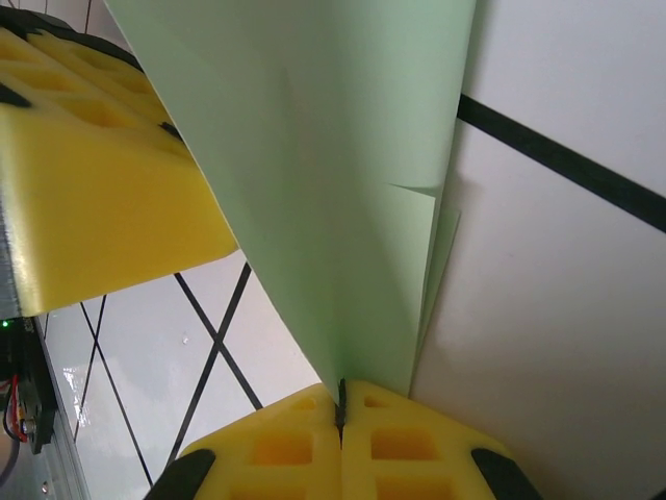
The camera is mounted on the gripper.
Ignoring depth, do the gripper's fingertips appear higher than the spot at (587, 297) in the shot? No.
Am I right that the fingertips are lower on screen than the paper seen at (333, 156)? Yes.
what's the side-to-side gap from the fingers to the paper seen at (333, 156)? 0.002 m to the left.
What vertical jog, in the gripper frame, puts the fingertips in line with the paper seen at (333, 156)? 0.054 m up.
